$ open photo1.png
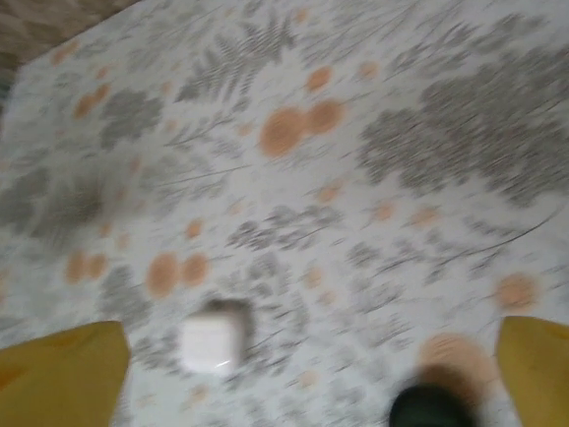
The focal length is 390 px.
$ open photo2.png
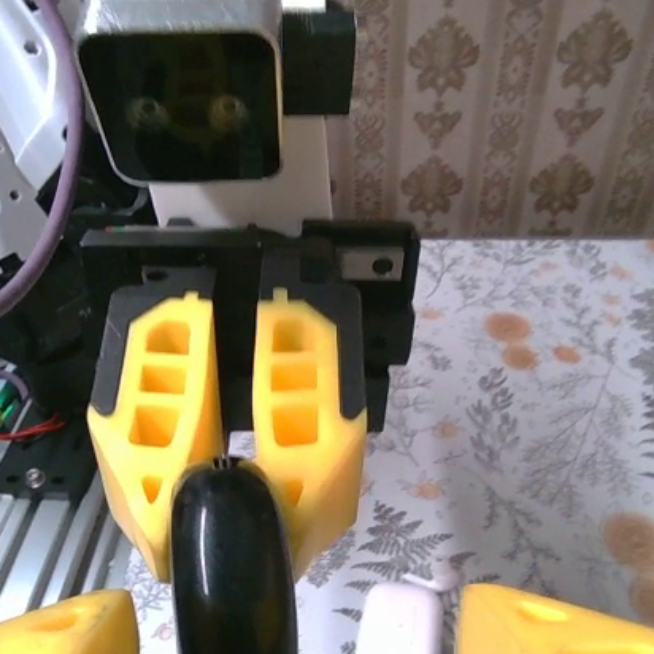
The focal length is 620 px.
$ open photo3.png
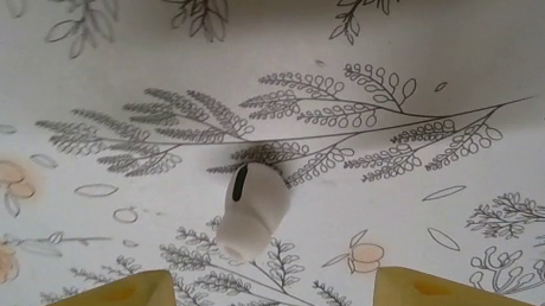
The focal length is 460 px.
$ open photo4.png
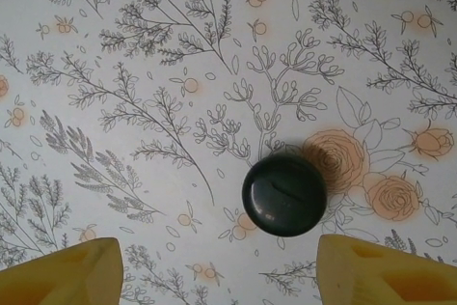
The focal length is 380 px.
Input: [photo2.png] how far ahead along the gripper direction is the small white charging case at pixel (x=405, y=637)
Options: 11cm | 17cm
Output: 17cm
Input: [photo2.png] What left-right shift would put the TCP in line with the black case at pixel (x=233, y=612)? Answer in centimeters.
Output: Left: 1cm.
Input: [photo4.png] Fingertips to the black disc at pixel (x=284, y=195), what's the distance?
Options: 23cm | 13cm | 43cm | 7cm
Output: 13cm
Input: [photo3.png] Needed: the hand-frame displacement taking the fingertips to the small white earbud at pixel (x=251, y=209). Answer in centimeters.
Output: Left: 0cm, up: 1cm, forward: 2cm.
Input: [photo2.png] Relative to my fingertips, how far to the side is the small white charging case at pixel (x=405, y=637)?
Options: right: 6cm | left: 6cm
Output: right: 6cm
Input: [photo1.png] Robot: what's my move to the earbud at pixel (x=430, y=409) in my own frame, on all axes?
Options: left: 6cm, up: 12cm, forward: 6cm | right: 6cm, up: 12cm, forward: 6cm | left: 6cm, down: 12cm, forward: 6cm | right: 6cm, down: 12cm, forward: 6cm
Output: right: 6cm, down: 12cm, forward: 6cm
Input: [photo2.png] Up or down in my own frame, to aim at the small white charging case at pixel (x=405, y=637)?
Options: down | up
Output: down
